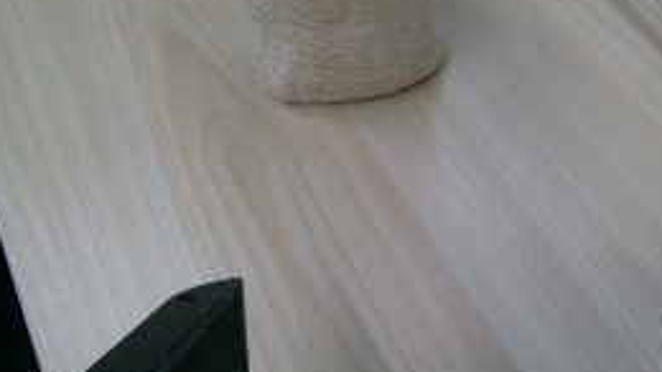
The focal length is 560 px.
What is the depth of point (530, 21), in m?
0.18
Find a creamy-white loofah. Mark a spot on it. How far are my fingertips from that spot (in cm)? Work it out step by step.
Where the fingertips would meet: pixel (447, 299), depth ≈ 11.2 cm
Creamy-white loofah: pixel (347, 31), depth ≈ 14.3 cm
Ahead = object depth − fingertip depth = 14.3 − 11.2 = 3.1 cm
Right of the fingertips ≈ -2.3 cm
Down from the fingertips ≈ -6.7 cm
Straight-line distance = √(ahead² + right² + down²) = √(3.1² + (-2.3)² + (-6.7)²) = 7.7 cm
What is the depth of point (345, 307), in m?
0.15
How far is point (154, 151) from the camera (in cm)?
16.9
